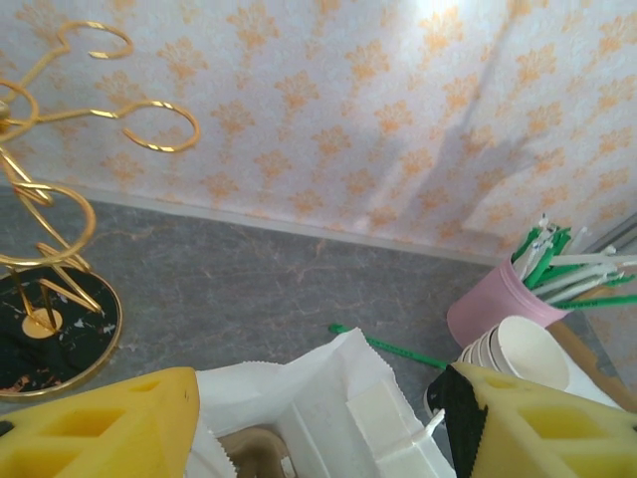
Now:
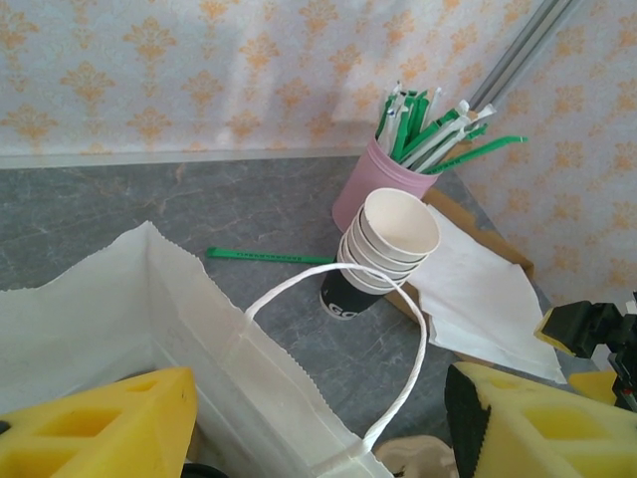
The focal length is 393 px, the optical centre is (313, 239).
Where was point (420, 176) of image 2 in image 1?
[550, 308]
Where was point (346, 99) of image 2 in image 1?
[480, 211]
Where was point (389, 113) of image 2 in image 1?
[533, 245]
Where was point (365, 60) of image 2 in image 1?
[508, 182]
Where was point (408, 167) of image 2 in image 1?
[538, 296]
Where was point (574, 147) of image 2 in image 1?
out of view
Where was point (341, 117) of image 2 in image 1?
[471, 226]
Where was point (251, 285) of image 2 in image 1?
hidden
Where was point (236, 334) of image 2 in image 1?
[409, 439]
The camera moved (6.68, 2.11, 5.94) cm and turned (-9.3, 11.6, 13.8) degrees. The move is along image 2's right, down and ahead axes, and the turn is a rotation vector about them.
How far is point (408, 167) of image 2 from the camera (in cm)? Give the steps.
Match in image 1: (538, 296)
Lens distortion: small
Without the rotation = (538, 296) rotated by (9.3, -11.6, -13.8) degrees = (442, 189)
Parallax in x = 442 - 408 = 34 px
Pixels from centre = 442 - 313 = 129 px
Depth = (focal length * move right - pixels from centre * move ahead) / parallax = (393 * 6.68 - 129 * 5.94) / 34 = (2625.24 - 766.26) / 34 = 1858.98 / 34 = 54.7 cm
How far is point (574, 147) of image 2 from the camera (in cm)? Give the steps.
Match in image 1: out of view, so can't triangulate
Depth: about 67.3 cm
